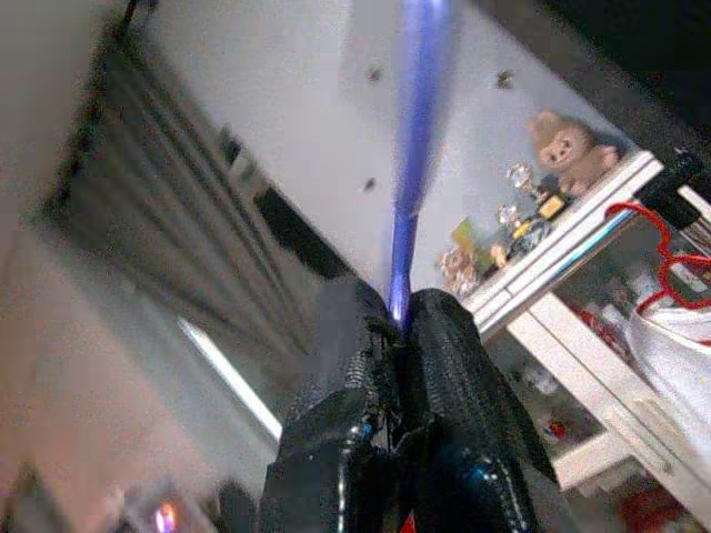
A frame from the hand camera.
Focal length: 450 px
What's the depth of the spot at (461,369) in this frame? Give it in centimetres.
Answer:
It's 6.8 cm away.
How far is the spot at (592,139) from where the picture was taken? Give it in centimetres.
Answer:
The depth is 100.8 cm.
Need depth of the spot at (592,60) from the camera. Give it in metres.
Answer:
0.978 m.
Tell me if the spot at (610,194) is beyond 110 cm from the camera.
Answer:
No
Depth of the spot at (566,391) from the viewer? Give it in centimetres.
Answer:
It's 101.4 cm away.
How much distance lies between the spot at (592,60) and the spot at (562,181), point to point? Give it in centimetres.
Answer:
Around 26.6 cm.
